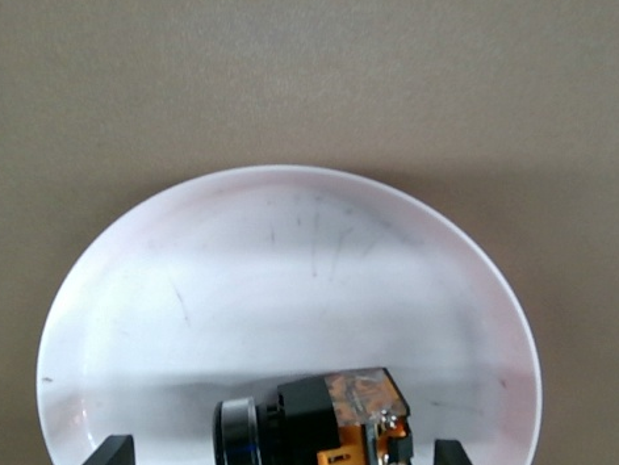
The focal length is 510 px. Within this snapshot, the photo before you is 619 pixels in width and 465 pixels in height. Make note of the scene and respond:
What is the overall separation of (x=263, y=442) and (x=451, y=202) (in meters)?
0.107

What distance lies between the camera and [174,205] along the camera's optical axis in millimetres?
178

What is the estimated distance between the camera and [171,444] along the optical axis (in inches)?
8.08

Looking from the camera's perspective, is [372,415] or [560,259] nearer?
[372,415]

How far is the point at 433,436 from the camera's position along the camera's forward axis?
7.81 inches

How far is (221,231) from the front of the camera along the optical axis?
18.7 cm

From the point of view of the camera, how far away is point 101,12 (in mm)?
179

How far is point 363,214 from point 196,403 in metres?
0.101

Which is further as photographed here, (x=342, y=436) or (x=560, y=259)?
(x=560, y=259)

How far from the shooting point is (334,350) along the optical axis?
7.68 inches

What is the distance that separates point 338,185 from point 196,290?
2.66 inches

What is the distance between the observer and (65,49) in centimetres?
18.2

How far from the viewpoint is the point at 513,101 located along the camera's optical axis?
0.579 feet

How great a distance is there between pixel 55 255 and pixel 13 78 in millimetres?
65

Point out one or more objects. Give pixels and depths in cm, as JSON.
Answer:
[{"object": "orange switch", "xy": [313, 442], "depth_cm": 16.4}]

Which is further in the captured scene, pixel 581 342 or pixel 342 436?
pixel 581 342

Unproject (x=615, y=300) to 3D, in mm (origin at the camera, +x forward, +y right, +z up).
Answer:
(187, 116, -26)

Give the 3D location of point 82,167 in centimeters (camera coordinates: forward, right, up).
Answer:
(18.9, -8.3, 2.4)
